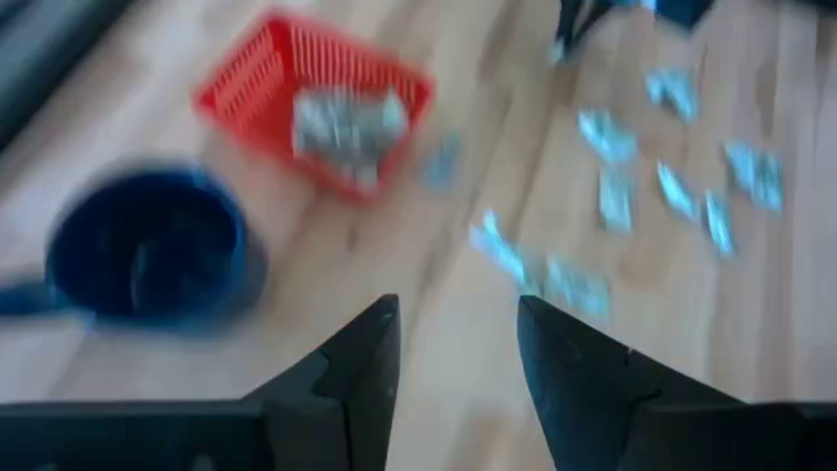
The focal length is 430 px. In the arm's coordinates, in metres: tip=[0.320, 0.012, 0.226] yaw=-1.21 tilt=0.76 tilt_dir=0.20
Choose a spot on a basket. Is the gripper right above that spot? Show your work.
Basket: at (314, 98)
Where the gripper would land: (391, 382)
Offset right in the picture ≈ -0.074 m
Offset up in the picture ≈ 0.215 m
Picture right, in the arm's axes = (cos(yaw), sin(yaw)) = (cos(-1.21), sin(-1.21)) = (0.353, -0.936)
Picture up, in the arm's axes = (-sin(yaw), cos(yaw)) = (0.936, 0.353)
Move = offset right · picture right + offset up · picture up = -0.074 · (0.353, -0.936) + 0.215 · (0.936, 0.353) = (0.175, 0.145) m
Target = tip + move = (0.320, 0.012) + (0.175, 0.145) = (0.495, 0.157) m
Distance to move = √(0.175² + 0.145²) = 0.227 m
Lined up (within 0.02 m)? 0.227 ≥ 0.02, so no
